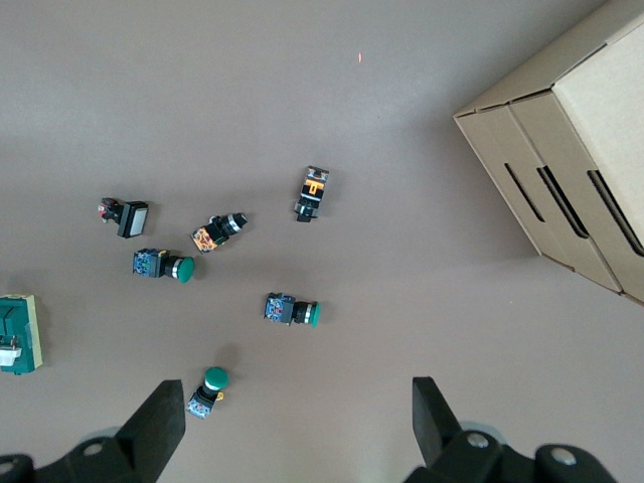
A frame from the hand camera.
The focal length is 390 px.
nearer to lens (point (x=267, y=74) / point (x=195, y=409)): Point (x=267, y=74).
the load switch at (x=19, y=334) camera depth: 579 mm.
greater camera distance (point (x=240, y=333), point (x=137, y=91)): Point (x=240, y=333).
sensor-to-point (x=128, y=254) distance: 580 mm.
camera depth of point (x=481, y=433): 106 mm.
point (x=588, y=244) depth value: 397 mm.
